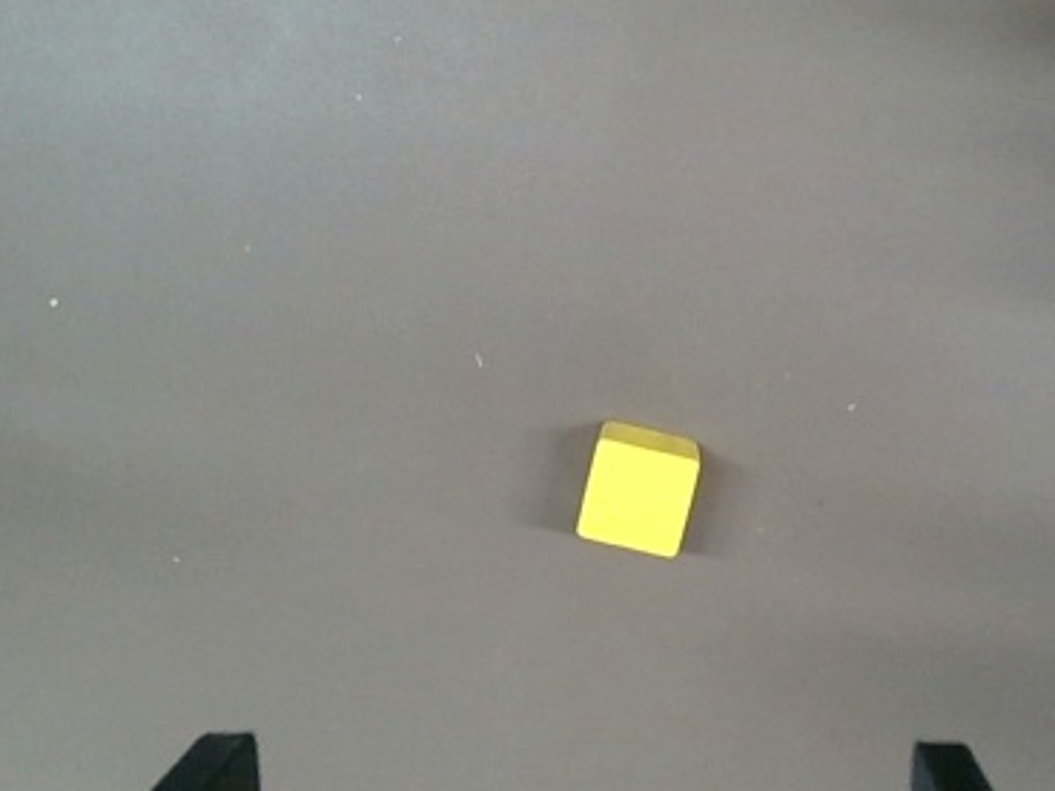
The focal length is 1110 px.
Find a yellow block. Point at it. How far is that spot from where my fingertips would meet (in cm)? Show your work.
Where the fingertips would meet: pixel (596, 769), depth ≈ 16.4 cm
Yellow block: pixel (640, 488), depth ≈ 53.3 cm
Ahead = object depth - fingertip depth = 53.3 - 16.4 = 36.9 cm
Right of the fingertips ≈ -0.3 cm
Down from the fingertips ≈ -0.1 cm
Total distance = √(ahead² + right² + down²) = √(36.9² + (-0.3)² + (-0.1)²) = 36.9 cm
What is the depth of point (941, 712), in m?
0.593
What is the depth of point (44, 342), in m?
0.570
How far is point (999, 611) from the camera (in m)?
0.584
